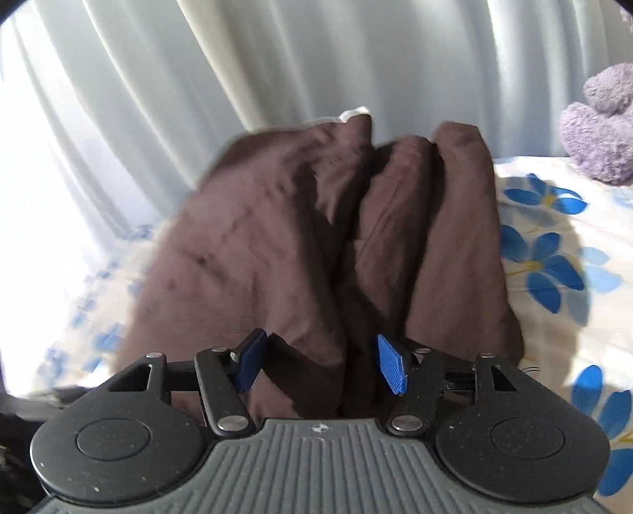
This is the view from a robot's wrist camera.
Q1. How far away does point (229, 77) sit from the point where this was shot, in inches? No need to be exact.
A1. 17

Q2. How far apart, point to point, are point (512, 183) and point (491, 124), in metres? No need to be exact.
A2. 0.16

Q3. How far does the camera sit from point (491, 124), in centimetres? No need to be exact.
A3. 43

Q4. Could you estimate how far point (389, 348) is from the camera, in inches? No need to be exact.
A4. 4

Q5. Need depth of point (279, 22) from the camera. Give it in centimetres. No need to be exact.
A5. 36

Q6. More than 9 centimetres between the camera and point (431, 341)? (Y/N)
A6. Y

